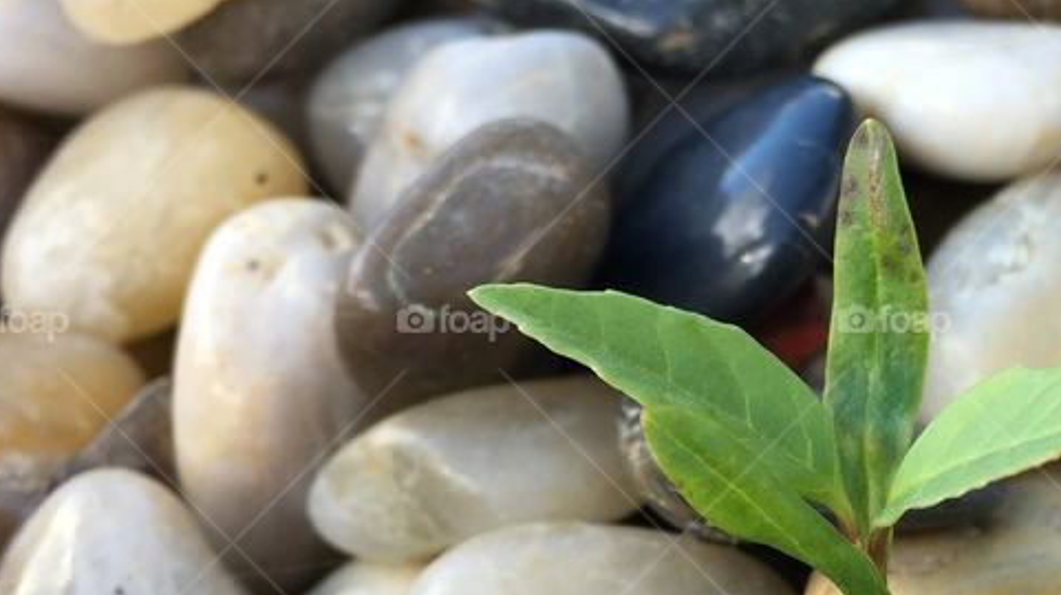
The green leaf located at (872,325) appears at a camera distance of 190 millimetres.
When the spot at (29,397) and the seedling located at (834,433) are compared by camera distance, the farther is the spot at (29,397).
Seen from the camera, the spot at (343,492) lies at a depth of 229 millimetres.
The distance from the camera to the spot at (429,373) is 229 millimetres.
